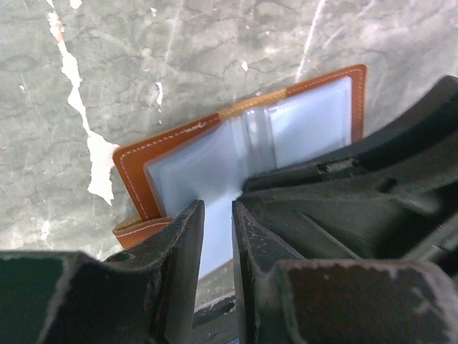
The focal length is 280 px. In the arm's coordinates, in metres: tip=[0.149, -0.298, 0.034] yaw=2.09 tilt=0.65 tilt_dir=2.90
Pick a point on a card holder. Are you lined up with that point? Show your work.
Card holder: pixel (215, 154)
Spot straight below the gripper: (214, 193)
Offset right in the image ≈ 0.001 m
Offset up in the image ≈ 0.025 m
Image right, in the arm's axes = (cos(yaw), sin(yaw)) = (cos(2.09), sin(2.09)) = (-0.496, 0.868)
Image up, in the arm's axes = (-sin(yaw), cos(yaw)) = (-0.868, -0.496)
Move = offset right × image right + offset up × image up = 0.001 × (-0.496, 0.868) + 0.025 × (-0.868, -0.496) = (-0.022, -0.012) m
Goal = tip + move = (0.149, -0.298) + (-0.022, -0.012) = (0.127, -0.310) m
Distance to move = √((-0.022)² + (-0.012)²) = 0.025 m
Lined up (within 0.02 m)? 0.025 ≥ 0.02, so no
